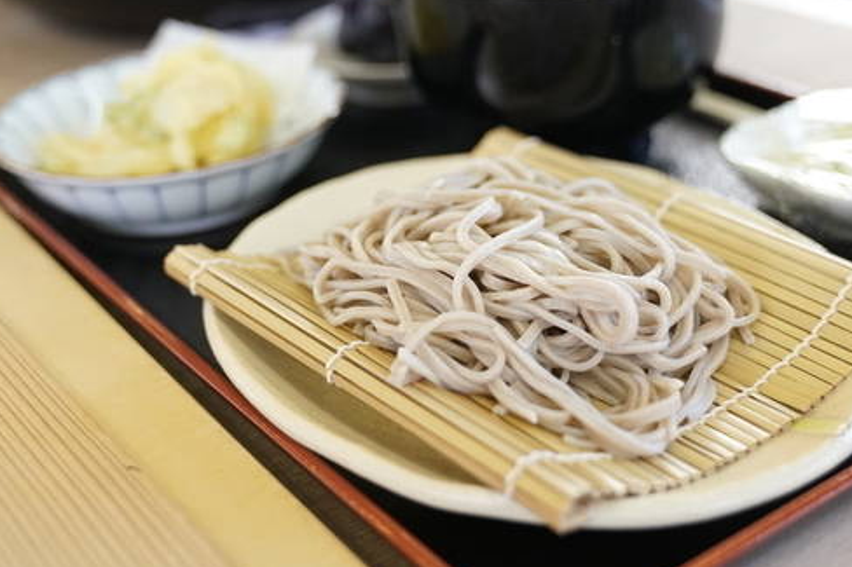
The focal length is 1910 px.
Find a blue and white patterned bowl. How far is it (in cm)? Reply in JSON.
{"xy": [159, 189], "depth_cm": 69.9}
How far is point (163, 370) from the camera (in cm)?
62.5
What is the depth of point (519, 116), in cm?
74.6
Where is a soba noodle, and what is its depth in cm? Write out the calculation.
Pixel: (538, 302)
Edge pixels: (301, 246), (727, 351)
Size in pixels = sqrt((727 - 301)^2 + (351 - 246)^2) = 439 px
Physical size ≈ 13.7 cm
Depth = focal length * physical size / size in pixels = 1910 * 13.7 / 439 = 59.6 cm
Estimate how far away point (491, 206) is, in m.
0.626
